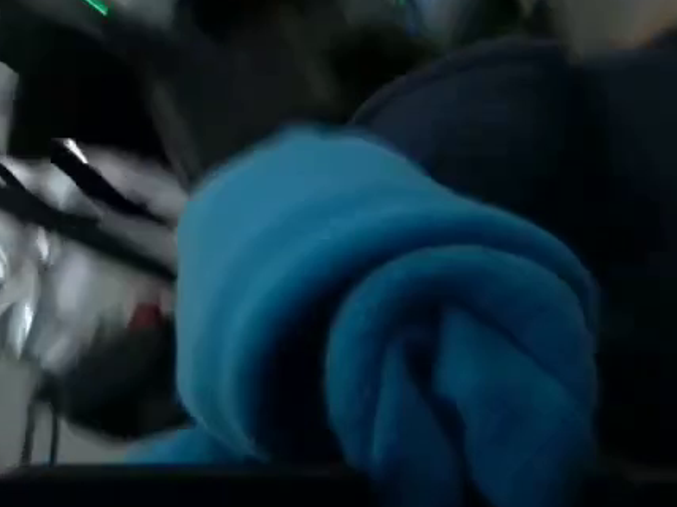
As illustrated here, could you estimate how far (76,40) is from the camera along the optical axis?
6.43 inches

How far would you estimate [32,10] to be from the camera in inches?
6.29

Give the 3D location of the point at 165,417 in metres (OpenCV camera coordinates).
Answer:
(-0.055, 0.052, 0.165)

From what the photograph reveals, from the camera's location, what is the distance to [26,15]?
16.0 centimetres

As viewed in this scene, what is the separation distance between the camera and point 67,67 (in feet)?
0.551

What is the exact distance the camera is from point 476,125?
0.141 metres

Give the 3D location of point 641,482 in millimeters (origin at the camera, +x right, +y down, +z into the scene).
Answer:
(24, 18, 39)

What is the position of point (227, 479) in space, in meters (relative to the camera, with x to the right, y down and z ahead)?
(-0.007, 0.015, 0.035)

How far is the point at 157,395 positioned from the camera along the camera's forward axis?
0.163m

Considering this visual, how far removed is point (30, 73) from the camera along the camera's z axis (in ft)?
0.543

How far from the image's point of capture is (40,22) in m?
0.160

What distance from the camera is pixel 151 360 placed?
0.162 m
